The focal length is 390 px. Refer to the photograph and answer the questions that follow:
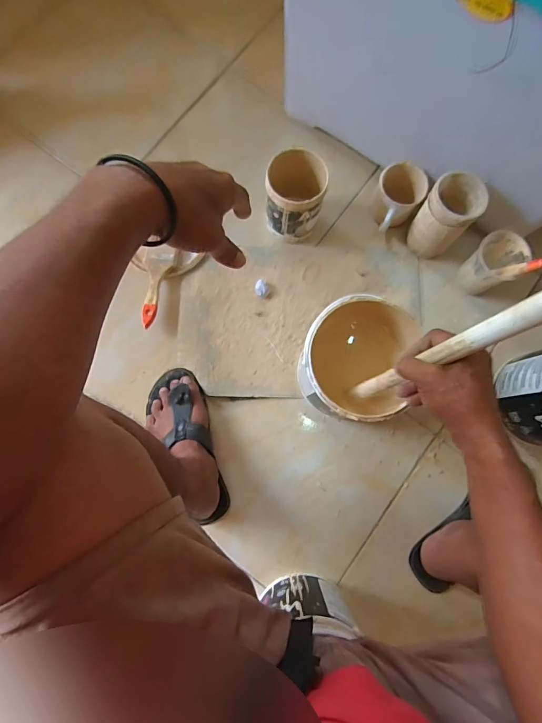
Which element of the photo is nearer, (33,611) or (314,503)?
(33,611)

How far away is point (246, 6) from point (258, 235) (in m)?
0.526

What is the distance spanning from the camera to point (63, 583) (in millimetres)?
243

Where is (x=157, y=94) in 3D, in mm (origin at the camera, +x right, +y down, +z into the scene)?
(-253, -595, 868)

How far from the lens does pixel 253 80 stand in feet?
2.764

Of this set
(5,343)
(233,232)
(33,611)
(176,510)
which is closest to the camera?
(5,343)

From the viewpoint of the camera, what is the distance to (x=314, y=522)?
701 mm

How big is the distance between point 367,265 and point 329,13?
442 millimetres

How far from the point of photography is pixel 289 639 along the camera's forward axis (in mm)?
400

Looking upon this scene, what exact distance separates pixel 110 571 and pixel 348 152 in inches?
33.97

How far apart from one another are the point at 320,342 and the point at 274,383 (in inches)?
6.89

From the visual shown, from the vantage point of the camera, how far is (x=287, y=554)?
689mm

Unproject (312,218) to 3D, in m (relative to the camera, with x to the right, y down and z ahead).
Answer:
(0.076, -0.264, 0.718)

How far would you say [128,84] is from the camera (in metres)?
0.862

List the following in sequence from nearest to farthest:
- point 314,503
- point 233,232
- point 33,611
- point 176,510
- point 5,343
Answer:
1. point 5,343
2. point 33,611
3. point 176,510
4. point 314,503
5. point 233,232

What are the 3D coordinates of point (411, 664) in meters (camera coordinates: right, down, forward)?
(0.148, 0.319, 0.410)

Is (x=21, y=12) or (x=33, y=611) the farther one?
(x=21, y=12)

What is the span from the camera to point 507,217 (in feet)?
2.326

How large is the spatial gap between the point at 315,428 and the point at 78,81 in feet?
2.923

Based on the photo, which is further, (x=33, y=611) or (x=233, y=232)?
(x=233, y=232)

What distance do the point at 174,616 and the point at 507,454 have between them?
31.5 centimetres

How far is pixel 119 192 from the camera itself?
248 millimetres

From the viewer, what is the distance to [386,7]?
65.5 cm
